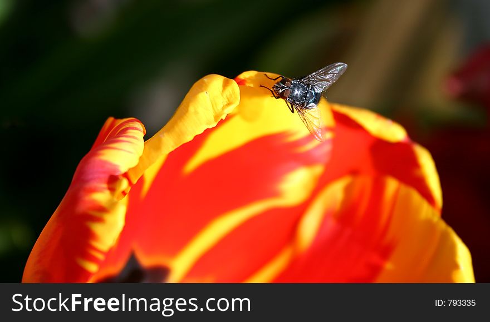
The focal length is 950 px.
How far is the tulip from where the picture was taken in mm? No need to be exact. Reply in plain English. Its depth is about 145 millimetres.
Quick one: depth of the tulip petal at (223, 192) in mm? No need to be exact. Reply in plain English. I'd estimate 141 millimetres.
